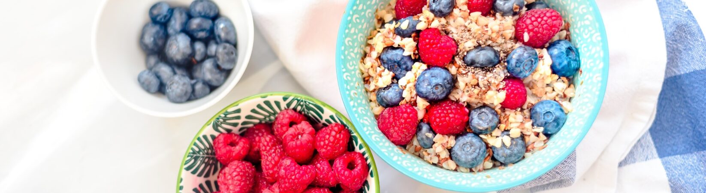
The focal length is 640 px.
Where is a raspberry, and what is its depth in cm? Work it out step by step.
Location: (538, 27)
Edges: (514, 37), (560, 16)
Size in pixels = sqrt((560 - 514)^2 + (37 - 16)^2) = 51 px
True size ≈ 2.3 cm
Depth = focal length * true size / size in pixels = 640 * 2.3 / 51 = 28.9 cm
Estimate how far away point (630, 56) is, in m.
0.34
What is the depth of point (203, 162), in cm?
34.6
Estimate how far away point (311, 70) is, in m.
0.36
